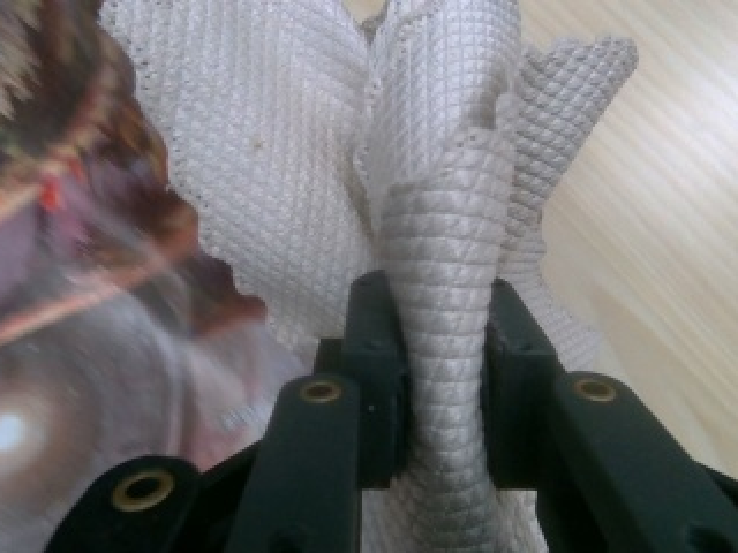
The z-distance from the camera to the spot at (667,187) is 18.9 centimetres.
The spot at (282,40) appears at a camera distance of 10.7 centimetres.
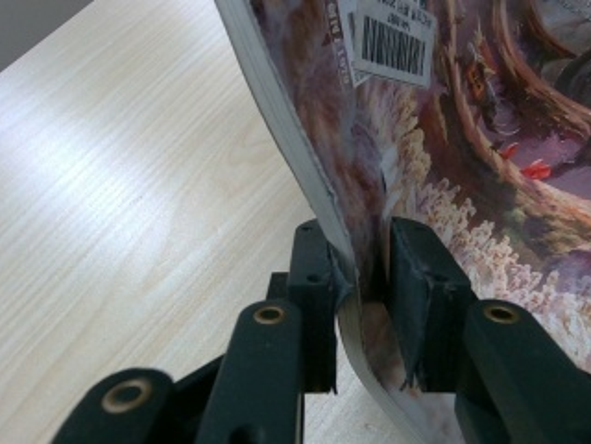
The z-distance from the camera to the spot at (229,195) is 20.1 centimetres.
The spot at (564,113) appears at a camera distance of 14.6 centimetres.
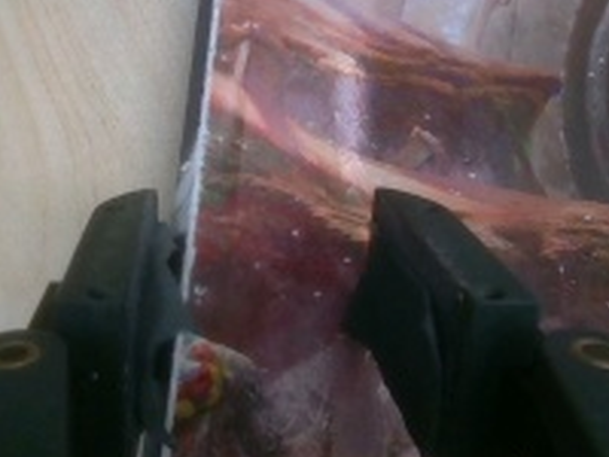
The z-distance from the camera to the spot at (214,251) is 9.3 centimetres.
The spot at (363,443) appears at a camera distance of 11.0 centimetres.
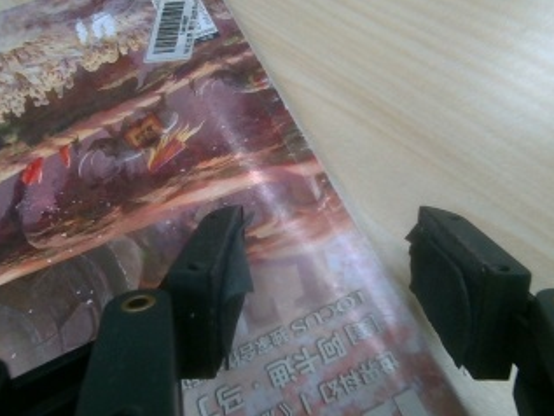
The z-distance from the camera to the spot at (352,203) is 12.2 centimetres.
The spot at (252,119) appears at a camera distance of 13.6 centimetres.
